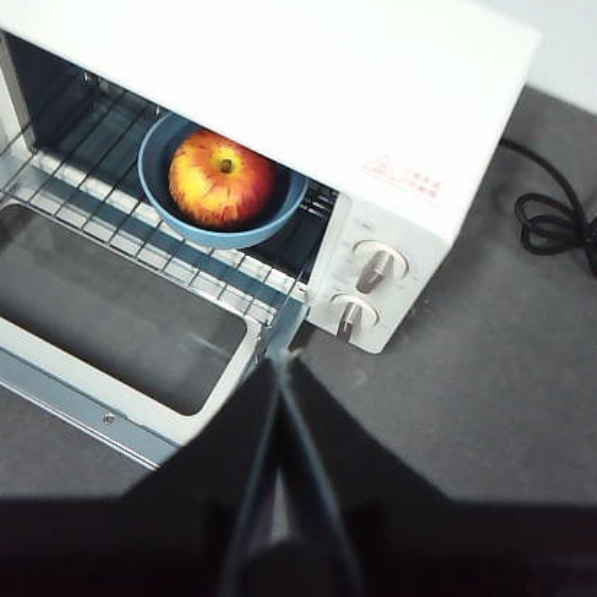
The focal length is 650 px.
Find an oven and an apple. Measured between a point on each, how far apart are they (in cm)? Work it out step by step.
Oven: at (106, 19), depth: about 41.6 cm
Apple: at (221, 184), depth: about 43.5 cm
Difference across the image: about 12.5 cm
Depth difference = 43.5 - 41.6 = 1.9 cm
Total distance = sqrt(difference across the image^2 + depth difference^2) = sqrt(12.5^2 + 1.9^2) = 12.6 cm
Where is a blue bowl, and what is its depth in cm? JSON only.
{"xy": [171, 130], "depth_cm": 46.4}
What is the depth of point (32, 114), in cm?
50.7
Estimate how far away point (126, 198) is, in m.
0.524
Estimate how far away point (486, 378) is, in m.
0.548
